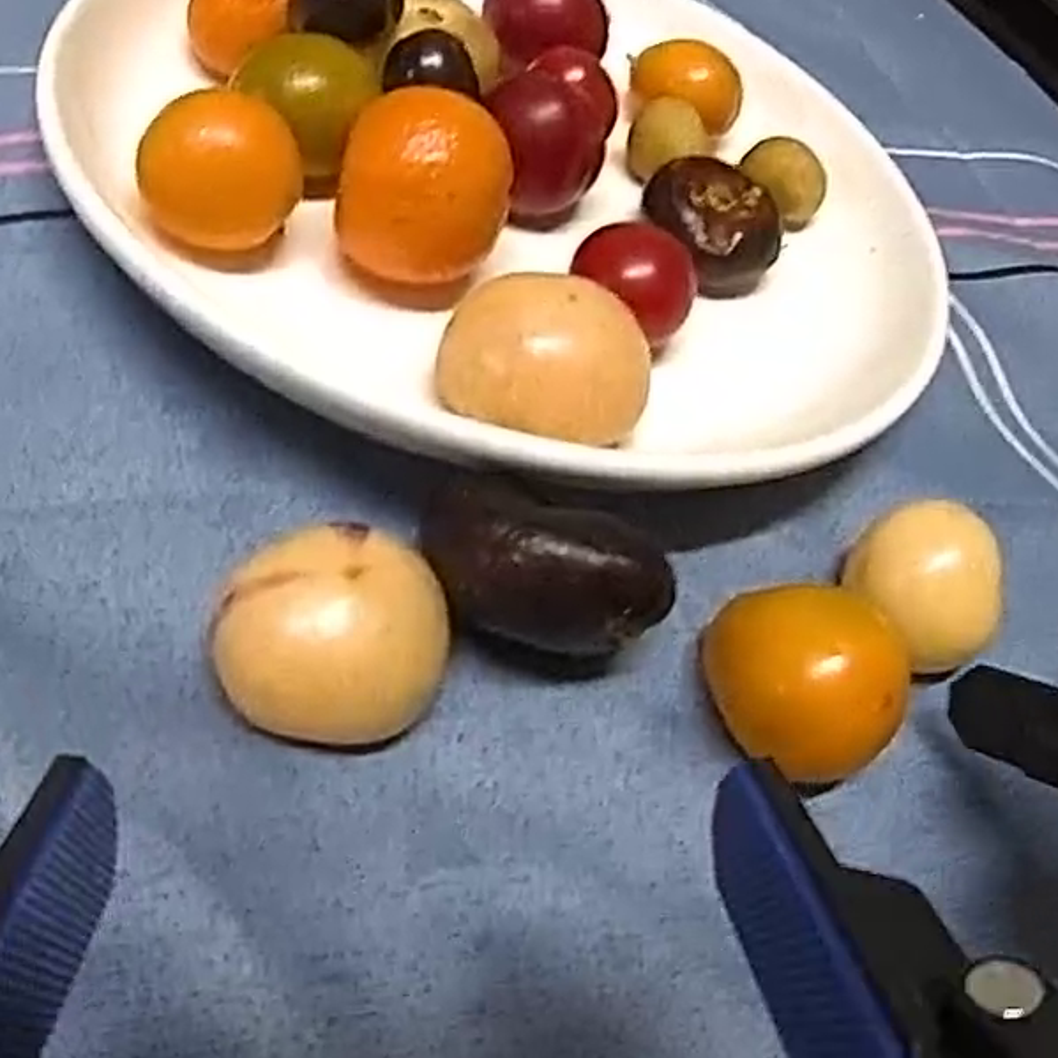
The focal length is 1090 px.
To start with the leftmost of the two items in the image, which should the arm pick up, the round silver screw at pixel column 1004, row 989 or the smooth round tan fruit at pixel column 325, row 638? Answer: The smooth round tan fruit.
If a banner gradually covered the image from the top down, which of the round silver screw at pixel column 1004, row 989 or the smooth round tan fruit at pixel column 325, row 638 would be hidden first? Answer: The smooth round tan fruit.
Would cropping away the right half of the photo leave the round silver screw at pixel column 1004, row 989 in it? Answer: No.
